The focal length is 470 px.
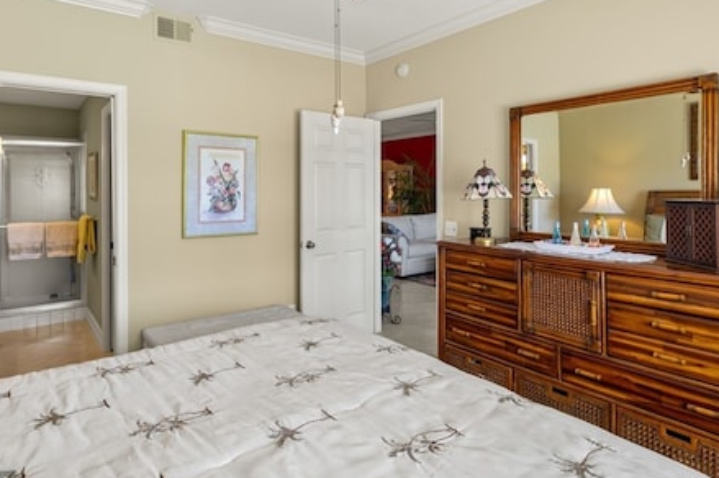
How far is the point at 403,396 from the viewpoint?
5.23ft

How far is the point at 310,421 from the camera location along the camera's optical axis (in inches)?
56.5

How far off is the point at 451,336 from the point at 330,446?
184 cm

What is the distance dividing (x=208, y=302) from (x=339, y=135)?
1714 millimetres

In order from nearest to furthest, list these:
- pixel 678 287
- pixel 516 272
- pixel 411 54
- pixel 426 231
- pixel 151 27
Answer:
pixel 678 287
pixel 516 272
pixel 151 27
pixel 411 54
pixel 426 231

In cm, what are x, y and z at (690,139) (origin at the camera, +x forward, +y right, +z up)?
(226, 161, 49)

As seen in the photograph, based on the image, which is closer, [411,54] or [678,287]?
[678,287]

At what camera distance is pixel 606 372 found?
2.27 m

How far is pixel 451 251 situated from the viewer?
2962 mm

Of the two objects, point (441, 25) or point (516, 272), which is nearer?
point (516, 272)

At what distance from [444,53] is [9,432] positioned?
3.31m

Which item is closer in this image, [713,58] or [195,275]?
[713,58]

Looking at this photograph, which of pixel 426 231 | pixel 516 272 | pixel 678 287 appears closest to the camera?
pixel 678 287

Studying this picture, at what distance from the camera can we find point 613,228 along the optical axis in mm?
2602

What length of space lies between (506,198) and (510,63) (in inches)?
35.6

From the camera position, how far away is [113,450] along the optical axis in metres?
1.28

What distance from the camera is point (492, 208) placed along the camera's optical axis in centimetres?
322

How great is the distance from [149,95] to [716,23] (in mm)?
3287

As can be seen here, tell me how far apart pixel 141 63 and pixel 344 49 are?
1722mm

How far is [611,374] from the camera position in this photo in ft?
7.40

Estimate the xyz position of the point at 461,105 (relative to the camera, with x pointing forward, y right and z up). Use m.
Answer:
(3.37, 0.75, 0.99)

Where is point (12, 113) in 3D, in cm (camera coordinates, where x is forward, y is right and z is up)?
(499, -386, 140)

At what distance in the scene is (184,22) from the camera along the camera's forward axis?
321 cm
